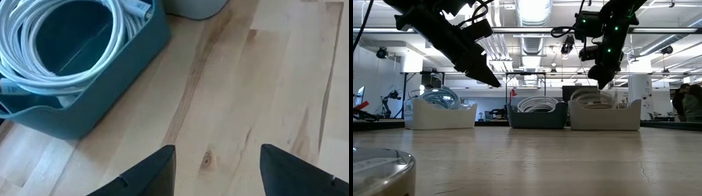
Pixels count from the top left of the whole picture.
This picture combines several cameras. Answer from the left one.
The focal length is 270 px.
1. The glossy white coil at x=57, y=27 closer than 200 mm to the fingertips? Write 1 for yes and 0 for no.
0
